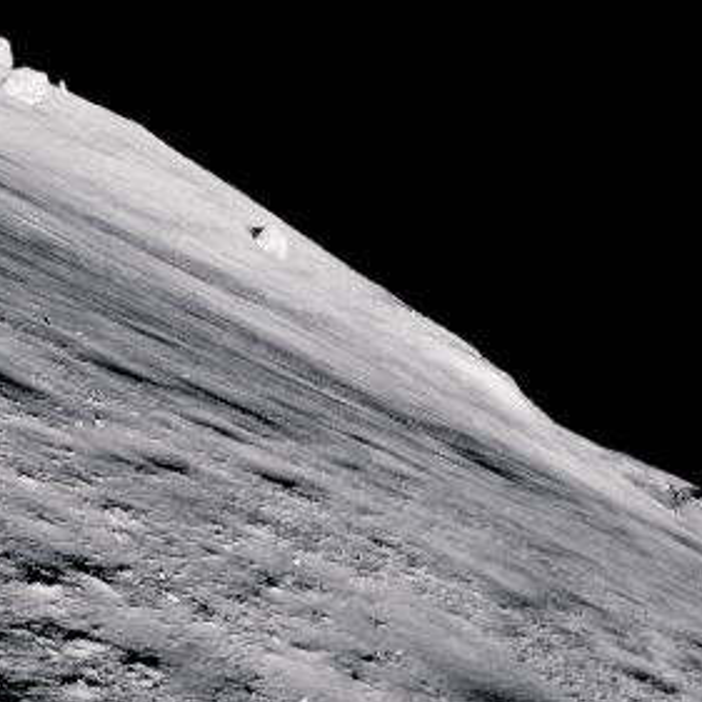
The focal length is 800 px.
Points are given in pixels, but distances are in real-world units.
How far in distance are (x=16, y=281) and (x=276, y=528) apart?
21.5 ft

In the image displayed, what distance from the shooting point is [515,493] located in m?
16.9

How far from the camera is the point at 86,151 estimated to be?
71022mm

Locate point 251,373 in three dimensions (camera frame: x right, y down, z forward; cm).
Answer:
(-163, 47, 1338)

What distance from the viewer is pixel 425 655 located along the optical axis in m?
3.82

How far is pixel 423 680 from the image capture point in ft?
11.4

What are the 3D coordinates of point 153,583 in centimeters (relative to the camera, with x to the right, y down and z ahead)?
(-79, 94, 311)

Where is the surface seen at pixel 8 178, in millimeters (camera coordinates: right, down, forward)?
(-15422, -7322, 38814)

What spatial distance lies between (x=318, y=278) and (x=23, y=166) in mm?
30184

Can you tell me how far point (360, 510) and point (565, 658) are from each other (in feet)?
7.15

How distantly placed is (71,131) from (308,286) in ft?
78.2

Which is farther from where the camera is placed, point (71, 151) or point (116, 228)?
point (71, 151)

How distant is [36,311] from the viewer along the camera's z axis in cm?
852

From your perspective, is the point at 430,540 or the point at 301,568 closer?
the point at 301,568

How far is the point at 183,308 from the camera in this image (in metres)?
20.8

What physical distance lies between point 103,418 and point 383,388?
29.2 m

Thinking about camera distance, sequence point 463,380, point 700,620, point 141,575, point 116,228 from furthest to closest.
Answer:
point 463,380 → point 116,228 → point 700,620 → point 141,575

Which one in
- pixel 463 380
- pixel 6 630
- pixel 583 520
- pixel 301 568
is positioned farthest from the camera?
pixel 463 380

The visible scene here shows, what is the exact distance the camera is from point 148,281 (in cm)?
2452

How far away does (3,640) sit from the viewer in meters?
2.21

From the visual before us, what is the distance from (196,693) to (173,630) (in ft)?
1.32

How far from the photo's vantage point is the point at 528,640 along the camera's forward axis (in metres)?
5.11
